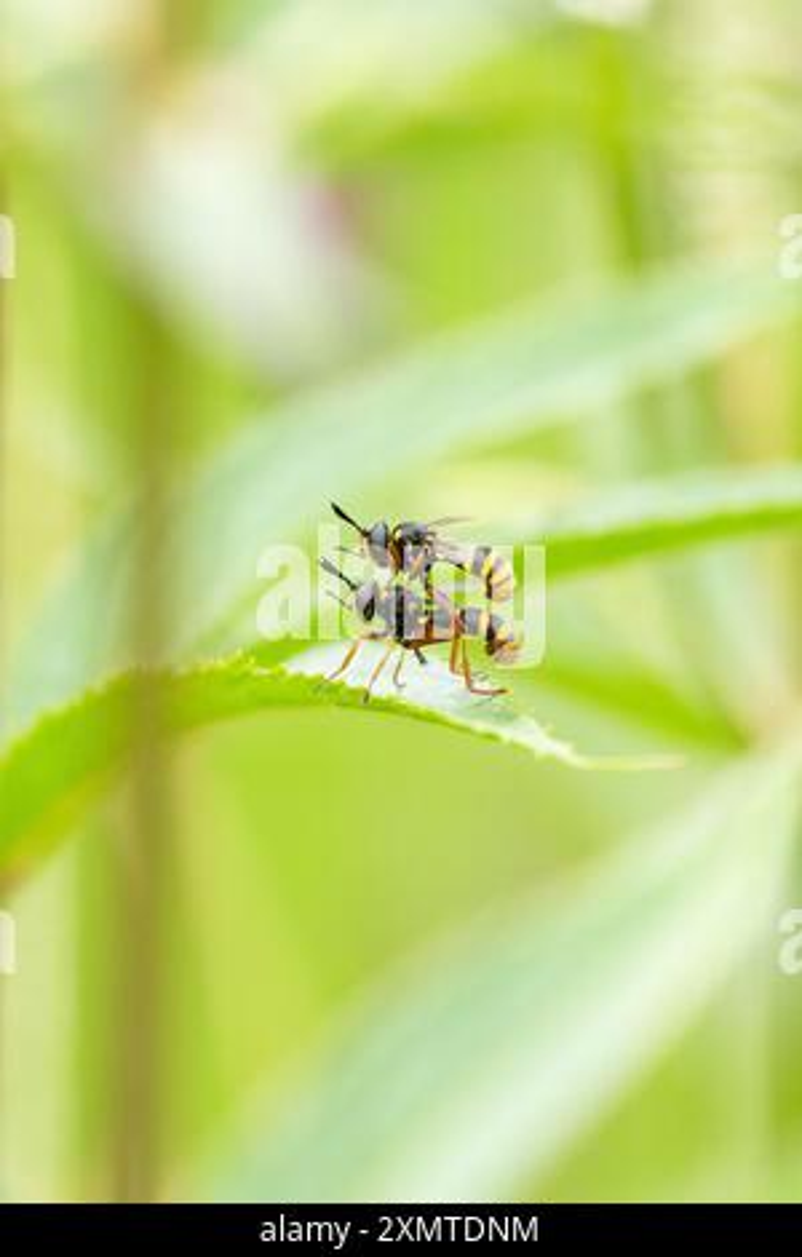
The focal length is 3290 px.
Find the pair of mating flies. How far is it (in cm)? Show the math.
Location: (421, 597)
Opposite edges: (343, 549), (517, 653)
Apparent size = √((517 - 343)² + (653 - 549)²) = 203 px
Actual size ≈ 1.2 cm
Depth = focal length × actual size / apparent size = 3290 × 1.2 / 203 = 19.4 cm
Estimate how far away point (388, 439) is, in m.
0.24
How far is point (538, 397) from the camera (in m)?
0.24
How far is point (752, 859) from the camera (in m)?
0.23
